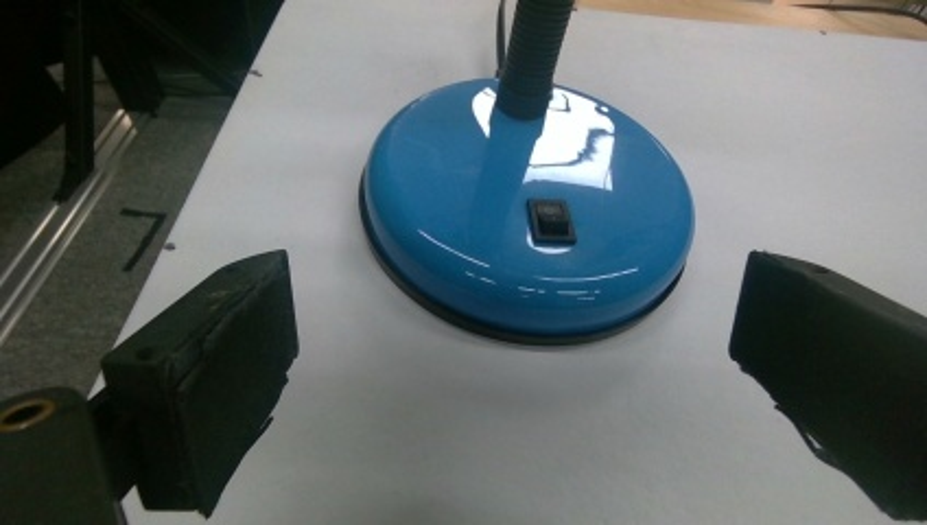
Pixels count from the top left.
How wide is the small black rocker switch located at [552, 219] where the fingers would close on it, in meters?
About 0.015m across.
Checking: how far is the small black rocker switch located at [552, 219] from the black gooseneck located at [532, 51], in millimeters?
Just about 74mm.
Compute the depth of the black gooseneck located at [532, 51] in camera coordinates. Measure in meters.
Roughly 0.193m.
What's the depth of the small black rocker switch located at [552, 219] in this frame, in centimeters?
About 17.3cm from the camera.
